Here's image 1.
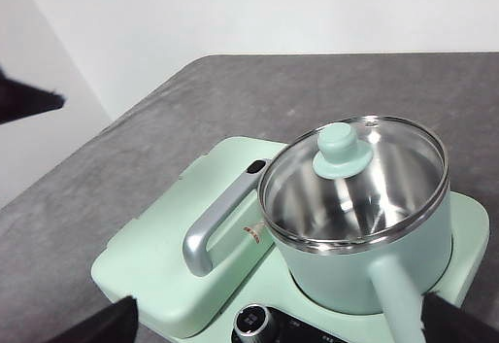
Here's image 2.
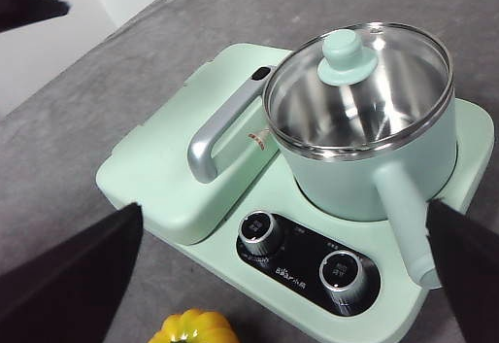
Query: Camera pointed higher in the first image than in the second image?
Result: yes
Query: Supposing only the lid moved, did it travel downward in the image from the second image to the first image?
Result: yes
